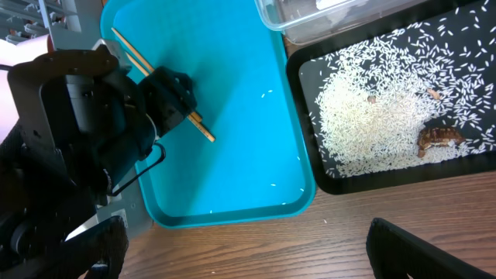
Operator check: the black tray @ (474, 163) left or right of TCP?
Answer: Hmm, right.
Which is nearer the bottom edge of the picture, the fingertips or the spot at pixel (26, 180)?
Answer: The fingertips are nearer the bottom of the picture than the spot at pixel (26, 180).
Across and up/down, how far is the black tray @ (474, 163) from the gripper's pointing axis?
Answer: Move the gripper 25.5 centimetres right and 7.0 centimetres down.
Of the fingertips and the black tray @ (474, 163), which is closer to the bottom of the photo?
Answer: The fingertips are closer to the bottom edge than the black tray @ (474, 163).
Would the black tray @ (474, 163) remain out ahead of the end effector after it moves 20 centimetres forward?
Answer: no
